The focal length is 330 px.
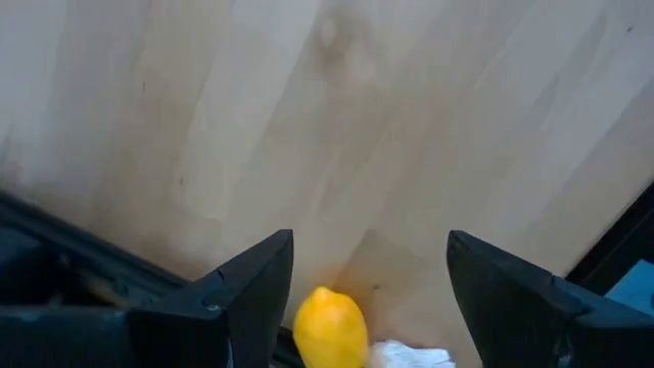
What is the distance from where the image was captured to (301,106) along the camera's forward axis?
219mm

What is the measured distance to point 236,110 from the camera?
0.223 m

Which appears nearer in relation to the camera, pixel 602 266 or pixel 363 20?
pixel 363 20

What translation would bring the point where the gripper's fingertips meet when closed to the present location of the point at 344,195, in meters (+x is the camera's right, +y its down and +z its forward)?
(0.001, -0.013, 0.128)

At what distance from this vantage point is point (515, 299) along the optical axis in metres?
0.063

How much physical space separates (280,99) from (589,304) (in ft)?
0.638

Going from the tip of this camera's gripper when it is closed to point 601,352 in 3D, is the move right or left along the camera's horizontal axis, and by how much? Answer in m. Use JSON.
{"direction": "right", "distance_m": 0.028}

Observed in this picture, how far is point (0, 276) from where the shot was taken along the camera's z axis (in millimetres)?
200

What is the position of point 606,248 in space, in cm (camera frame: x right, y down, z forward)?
(20.0, 4.4, 23.6)

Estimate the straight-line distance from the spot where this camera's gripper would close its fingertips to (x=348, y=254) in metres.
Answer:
0.148

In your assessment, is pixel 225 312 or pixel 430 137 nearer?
pixel 225 312

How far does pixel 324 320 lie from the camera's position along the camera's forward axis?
0.233 meters

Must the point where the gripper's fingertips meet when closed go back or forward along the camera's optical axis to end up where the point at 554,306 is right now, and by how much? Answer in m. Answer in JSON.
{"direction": "back", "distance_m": 0.050}

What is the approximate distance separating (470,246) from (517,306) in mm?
29

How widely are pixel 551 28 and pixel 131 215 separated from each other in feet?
1.032

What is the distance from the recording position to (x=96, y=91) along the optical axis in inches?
8.90

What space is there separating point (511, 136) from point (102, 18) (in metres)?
0.274

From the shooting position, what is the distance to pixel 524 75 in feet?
0.661

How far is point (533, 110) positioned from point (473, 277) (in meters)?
0.177

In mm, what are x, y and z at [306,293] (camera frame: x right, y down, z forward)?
(-19, 87, 269)

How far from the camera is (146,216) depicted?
257mm

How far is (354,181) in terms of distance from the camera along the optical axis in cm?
23.4

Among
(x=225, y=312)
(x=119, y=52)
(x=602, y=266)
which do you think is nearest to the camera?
(x=225, y=312)

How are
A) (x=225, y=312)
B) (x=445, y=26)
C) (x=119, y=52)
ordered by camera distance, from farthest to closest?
(x=119, y=52) > (x=445, y=26) > (x=225, y=312)

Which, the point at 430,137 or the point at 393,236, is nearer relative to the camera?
the point at 430,137

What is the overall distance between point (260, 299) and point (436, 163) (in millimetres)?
180

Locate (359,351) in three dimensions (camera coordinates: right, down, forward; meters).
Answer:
(0.022, 0.121, 0.243)
